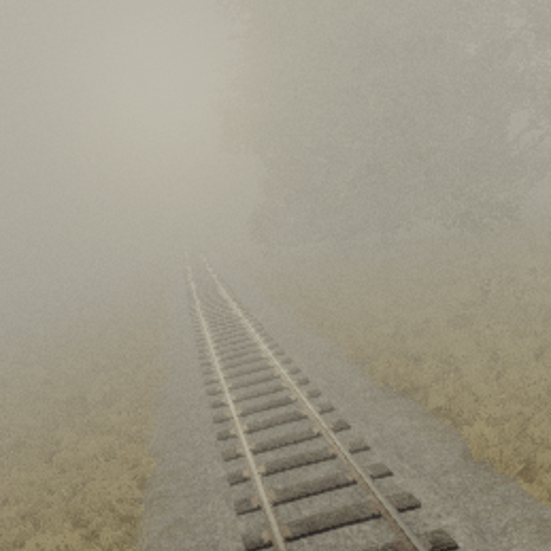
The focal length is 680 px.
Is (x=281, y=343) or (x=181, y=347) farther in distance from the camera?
(x=181, y=347)

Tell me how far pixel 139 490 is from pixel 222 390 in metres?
5.10

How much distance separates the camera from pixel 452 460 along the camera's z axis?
426 inches

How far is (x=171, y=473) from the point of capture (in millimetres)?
12848

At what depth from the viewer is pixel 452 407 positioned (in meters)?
13.5

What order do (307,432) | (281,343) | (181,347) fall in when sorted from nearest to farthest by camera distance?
(307,432) → (281,343) → (181,347)

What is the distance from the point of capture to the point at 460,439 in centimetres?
1178

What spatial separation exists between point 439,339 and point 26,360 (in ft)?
72.5

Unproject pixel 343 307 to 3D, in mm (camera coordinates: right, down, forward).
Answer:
(2514, 1399, 26688)

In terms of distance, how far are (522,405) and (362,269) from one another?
2236 cm

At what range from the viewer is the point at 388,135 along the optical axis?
1255 inches

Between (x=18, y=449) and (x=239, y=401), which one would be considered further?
(x=18, y=449)

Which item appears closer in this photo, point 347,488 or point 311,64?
point 347,488

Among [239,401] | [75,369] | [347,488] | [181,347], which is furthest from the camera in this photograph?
[75,369]

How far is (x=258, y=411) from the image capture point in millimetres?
14971

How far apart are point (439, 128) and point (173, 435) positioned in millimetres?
20951

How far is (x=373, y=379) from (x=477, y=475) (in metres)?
6.20

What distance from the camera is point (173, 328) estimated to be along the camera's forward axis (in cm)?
3063
